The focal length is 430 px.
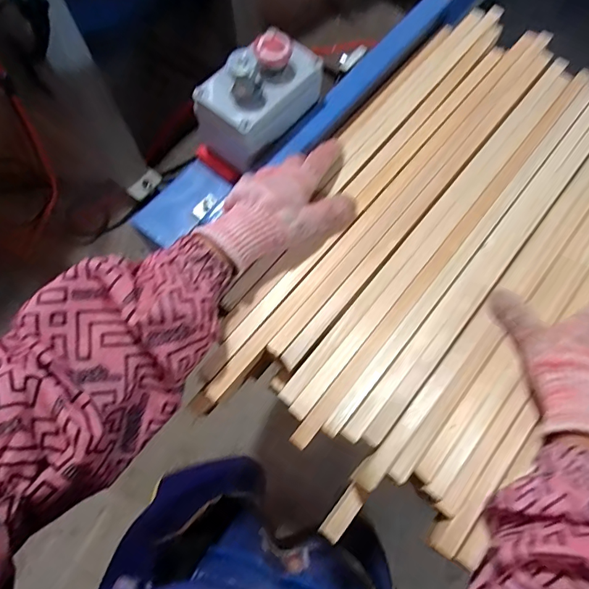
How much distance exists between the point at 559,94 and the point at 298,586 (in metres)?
0.60

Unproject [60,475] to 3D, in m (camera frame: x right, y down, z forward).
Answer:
(-0.143, 0.111, 0.265)

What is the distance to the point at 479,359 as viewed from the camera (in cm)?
38.4

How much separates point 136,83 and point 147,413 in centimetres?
122.5

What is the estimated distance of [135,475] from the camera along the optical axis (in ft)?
4.06

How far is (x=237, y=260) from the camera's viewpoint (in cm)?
37.1

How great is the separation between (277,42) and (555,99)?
1.042ft

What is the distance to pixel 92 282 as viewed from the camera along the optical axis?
32.0cm

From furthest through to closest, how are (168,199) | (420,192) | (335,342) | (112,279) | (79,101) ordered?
(79,101) → (168,199) → (420,192) → (335,342) → (112,279)

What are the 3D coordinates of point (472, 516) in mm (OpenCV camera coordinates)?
(141, 176, 339)

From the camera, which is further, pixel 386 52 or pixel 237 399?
pixel 237 399

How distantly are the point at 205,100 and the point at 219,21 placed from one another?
116.6cm

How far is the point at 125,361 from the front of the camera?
0.33 metres

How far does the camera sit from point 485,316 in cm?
39.7

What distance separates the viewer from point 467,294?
404mm

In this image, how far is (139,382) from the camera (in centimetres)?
33.9

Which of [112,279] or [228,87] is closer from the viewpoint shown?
[112,279]

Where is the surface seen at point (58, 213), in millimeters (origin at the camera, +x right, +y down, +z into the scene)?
(-780, -269, 1447)

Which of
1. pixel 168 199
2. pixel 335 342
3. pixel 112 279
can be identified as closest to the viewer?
pixel 112 279

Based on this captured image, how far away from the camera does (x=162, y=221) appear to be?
1.686 ft

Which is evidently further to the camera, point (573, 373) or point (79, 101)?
point (79, 101)

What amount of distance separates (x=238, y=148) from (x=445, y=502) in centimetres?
39.0

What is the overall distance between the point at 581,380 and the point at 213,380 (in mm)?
293
